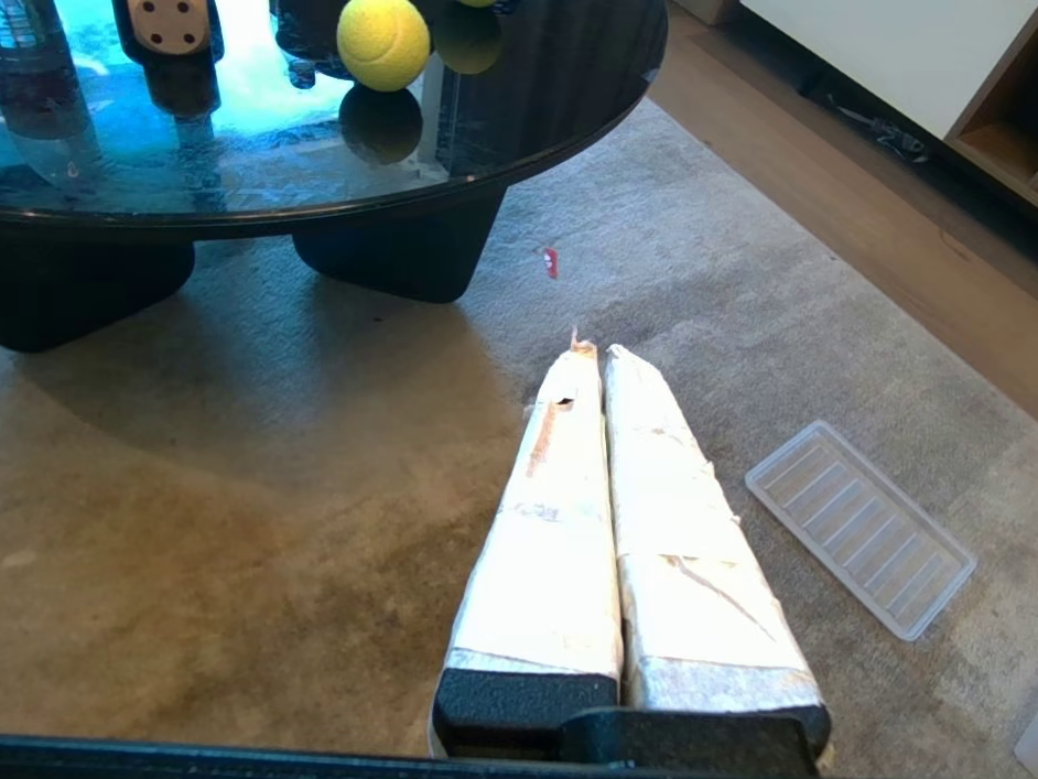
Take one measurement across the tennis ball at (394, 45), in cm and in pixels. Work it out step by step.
Actual span ≈ 6.5 cm
Opposite edges: (337, 45), (430, 45)
Span in the image = 430 − 337 = 93 px
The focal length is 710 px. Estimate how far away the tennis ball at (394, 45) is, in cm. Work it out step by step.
Distance from the camera = focal length × actual span ÷ span in the image = 710 × 6.5 ÷ 93 = 49.6 cm
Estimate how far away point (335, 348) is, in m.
0.93
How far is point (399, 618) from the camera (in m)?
0.73
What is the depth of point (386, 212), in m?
0.46
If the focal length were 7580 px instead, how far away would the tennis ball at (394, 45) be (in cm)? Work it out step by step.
Distance from the camera = focal length × actual span ÷ span in the image = 7580 × 6.5 ÷ 93 = 529.8 cm
